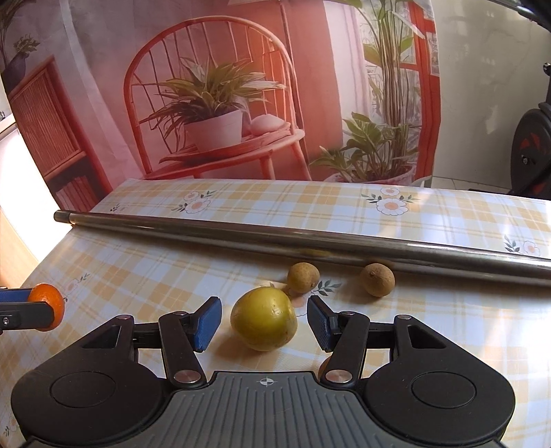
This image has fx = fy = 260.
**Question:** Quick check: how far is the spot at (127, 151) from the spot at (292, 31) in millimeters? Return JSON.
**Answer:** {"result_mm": 493}

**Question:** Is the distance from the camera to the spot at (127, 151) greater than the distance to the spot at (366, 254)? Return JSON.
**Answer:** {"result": true}

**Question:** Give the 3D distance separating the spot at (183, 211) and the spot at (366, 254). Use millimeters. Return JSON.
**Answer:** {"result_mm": 267}

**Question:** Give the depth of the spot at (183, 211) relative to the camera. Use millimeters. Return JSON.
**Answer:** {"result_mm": 364}

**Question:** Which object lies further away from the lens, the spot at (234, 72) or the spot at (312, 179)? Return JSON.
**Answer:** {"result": "spot at (312, 179)"}

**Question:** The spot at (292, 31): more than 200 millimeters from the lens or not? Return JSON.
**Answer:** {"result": true}

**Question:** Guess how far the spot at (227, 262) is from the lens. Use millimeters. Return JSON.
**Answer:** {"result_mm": 263}

